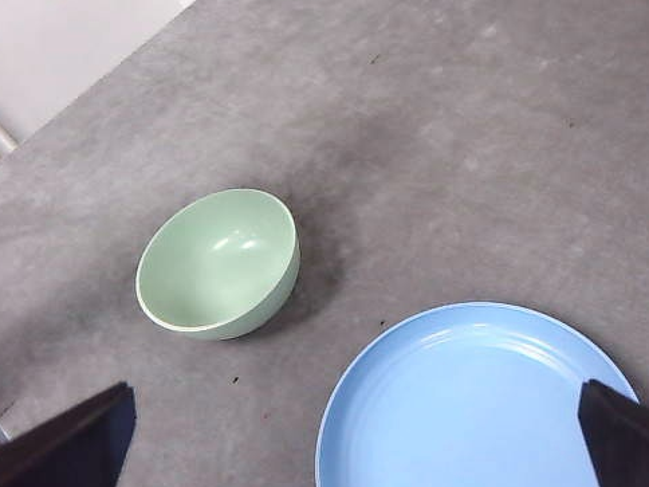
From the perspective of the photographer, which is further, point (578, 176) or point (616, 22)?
point (616, 22)

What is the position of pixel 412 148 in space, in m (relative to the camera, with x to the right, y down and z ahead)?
(0.082, -0.089, 0.559)

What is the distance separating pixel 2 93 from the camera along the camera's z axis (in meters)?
1.35

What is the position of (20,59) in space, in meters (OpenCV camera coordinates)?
(-0.636, -0.386, 1.321)

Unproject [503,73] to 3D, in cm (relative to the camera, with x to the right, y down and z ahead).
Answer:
(17.3, -16.5, 58.0)

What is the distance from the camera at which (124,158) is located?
0.69 meters

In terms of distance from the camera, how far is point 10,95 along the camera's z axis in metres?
1.36

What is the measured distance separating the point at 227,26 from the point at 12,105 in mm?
804

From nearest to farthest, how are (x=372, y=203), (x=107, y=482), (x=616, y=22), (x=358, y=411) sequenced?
1. (x=107, y=482)
2. (x=358, y=411)
3. (x=372, y=203)
4. (x=616, y=22)

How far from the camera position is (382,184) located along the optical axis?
1.785 feet

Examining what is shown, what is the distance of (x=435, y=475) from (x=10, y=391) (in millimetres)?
376

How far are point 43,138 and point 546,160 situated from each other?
59.2 centimetres

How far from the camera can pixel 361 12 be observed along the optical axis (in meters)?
0.72

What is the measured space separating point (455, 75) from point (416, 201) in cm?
16.2

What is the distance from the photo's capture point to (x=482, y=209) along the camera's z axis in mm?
491

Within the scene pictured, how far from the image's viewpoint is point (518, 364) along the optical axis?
1.306 ft

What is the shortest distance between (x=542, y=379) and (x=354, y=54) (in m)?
0.43

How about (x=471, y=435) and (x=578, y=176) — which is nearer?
(x=471, y=435)

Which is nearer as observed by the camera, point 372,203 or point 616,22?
point 372,203

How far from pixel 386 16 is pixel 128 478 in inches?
21.34

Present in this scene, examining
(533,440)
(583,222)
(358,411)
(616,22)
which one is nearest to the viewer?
(533,440)

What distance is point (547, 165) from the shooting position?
49.7 centimetres

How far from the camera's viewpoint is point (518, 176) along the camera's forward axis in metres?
0.50
